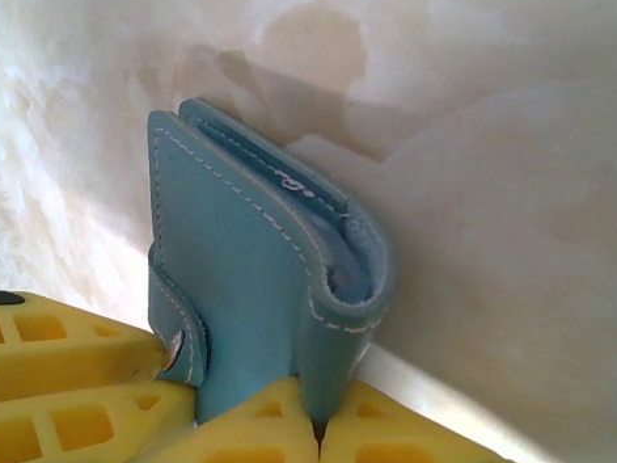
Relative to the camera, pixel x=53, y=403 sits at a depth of ten centimetres.
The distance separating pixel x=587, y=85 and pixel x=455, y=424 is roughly seven centimetres.
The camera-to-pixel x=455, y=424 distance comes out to ten centimetres.
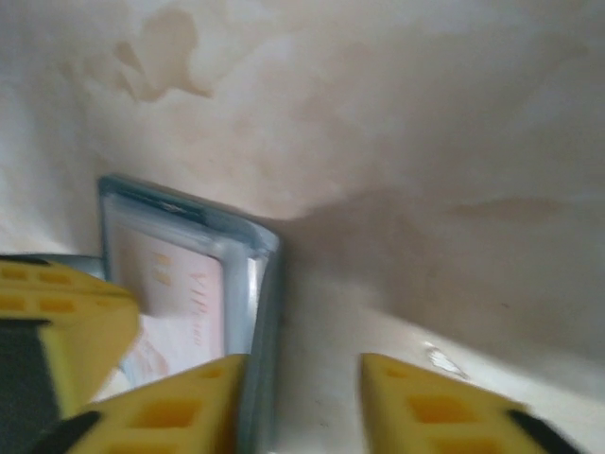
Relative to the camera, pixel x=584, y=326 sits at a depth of eight centimetres.
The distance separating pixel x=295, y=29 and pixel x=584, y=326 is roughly ten centimetres.
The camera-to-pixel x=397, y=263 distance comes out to ten centimetres.
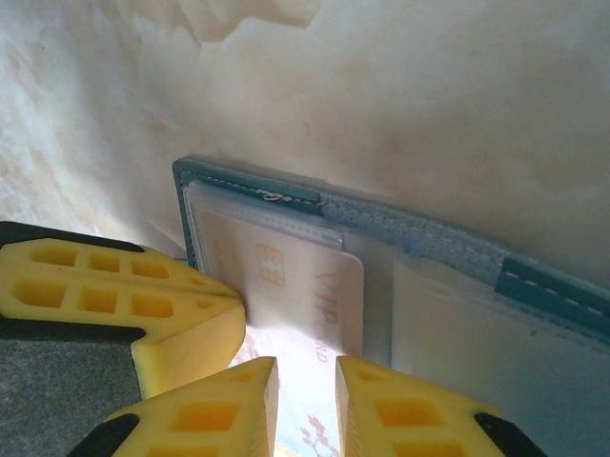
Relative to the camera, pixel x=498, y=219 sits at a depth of seven centimetres.
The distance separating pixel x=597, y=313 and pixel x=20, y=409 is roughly eleven centimetres.
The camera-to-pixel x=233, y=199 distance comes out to ten centimetres.
